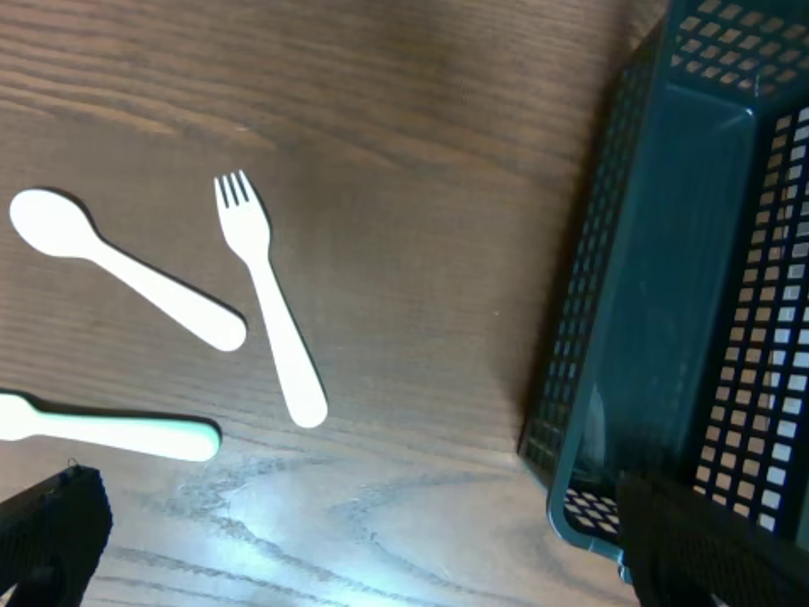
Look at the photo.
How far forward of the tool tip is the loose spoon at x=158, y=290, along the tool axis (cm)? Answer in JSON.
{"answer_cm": 22.6}
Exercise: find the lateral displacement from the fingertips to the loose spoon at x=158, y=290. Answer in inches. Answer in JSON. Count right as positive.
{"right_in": -4.6}
